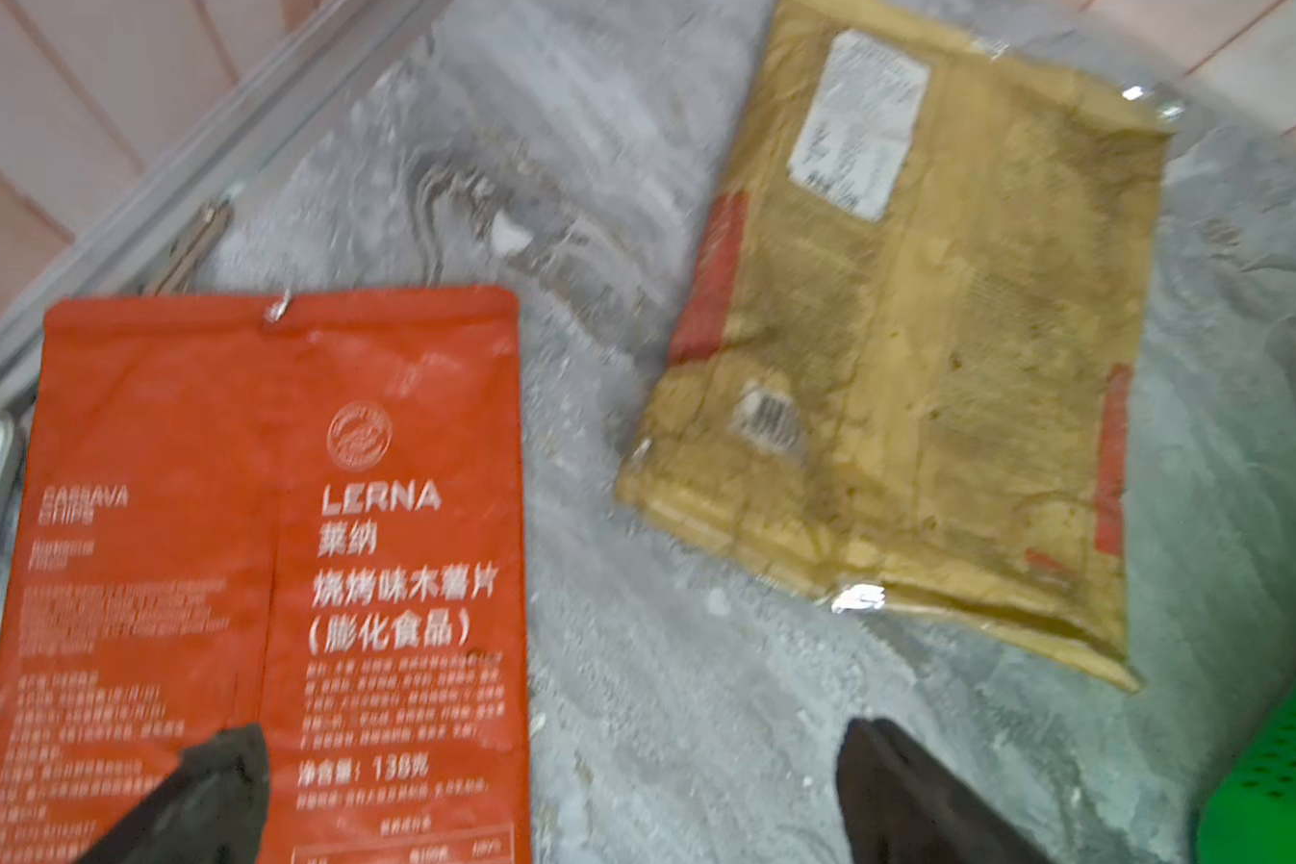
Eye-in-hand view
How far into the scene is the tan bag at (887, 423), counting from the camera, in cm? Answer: 27.3 cm or so.
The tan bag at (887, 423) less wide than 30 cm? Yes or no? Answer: Yes
